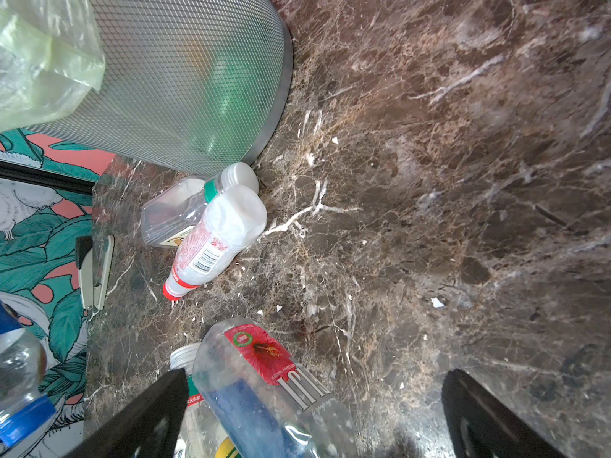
**If detections are sorted by top-left-origin y in descending order, which comes first, the red-capped white bottle at pixel (215, 241) or the flower-labelled bottle at pixel (267, 368)?
[A] the red-capped white bottle [B] the flower-labelled bottle**
[B] the flower-labelled bottle

**In image coordinates where y increases downward, which object has the smaller y value: the flower-labelled bottle at pixel (267, 368) or the red-capped white bottle at pixel (215, 241)?
[A] the red-capped white bottle [B] the flower-labelled bottle**
[A] the red-capped white bottle

